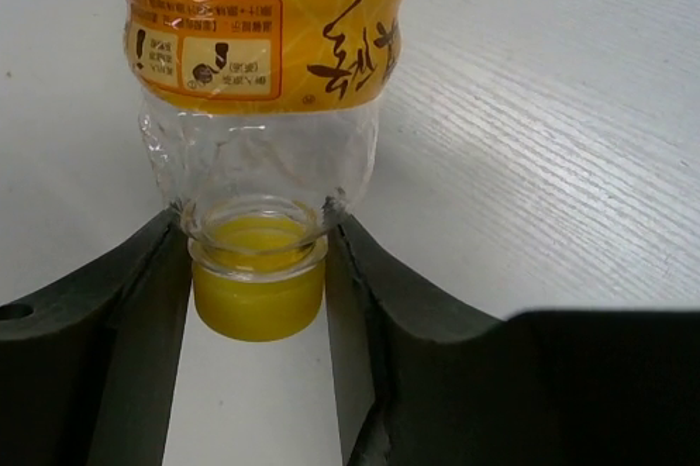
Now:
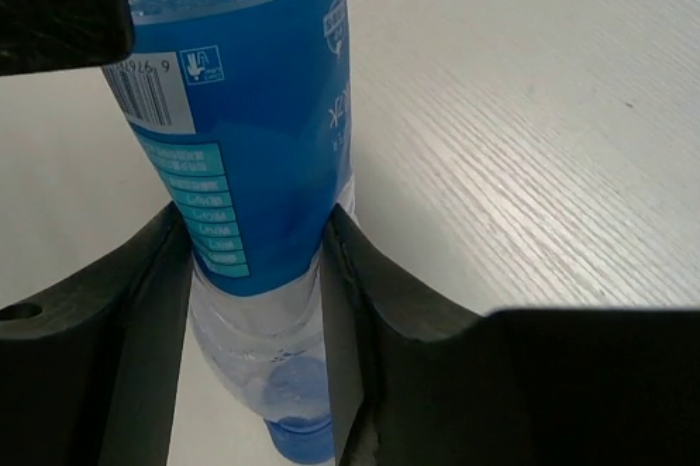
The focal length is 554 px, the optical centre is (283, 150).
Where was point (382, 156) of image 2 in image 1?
[416, 97]
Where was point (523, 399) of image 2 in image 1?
on the gripper
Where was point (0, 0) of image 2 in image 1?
moved
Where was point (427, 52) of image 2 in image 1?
out of view
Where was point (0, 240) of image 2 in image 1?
hidden
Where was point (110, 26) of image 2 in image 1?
moved
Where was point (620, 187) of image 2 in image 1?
[669, 56]
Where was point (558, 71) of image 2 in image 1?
out of view
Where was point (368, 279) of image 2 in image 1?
on the gripper
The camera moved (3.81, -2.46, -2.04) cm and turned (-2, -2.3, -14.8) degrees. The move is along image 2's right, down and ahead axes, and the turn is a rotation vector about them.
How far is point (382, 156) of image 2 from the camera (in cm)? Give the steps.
Same point in image 1: (416, 97)
Lens distortion: small
Corrected for the turn = (416, 97) rotated by (2, 2.3, 14.8) degrees = (452, 116)
Disparity in x = 452 − 382 = 70 px
Pixels from centre = 452 − 283 = 169 px
Depth = (focal length × move right − pixels from centre × move ahead) / disparity = (554 × 3.81 − 169 × (-2.04)) / 70 = (2110.74 − (-344.76)) / 70 = 2455.5 / 70 = 35.1 cm
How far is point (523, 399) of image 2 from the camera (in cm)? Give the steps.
Same point in image 1: it moves with the camera, so can't triangulate
Depth by eye ≈ 3.2 cm
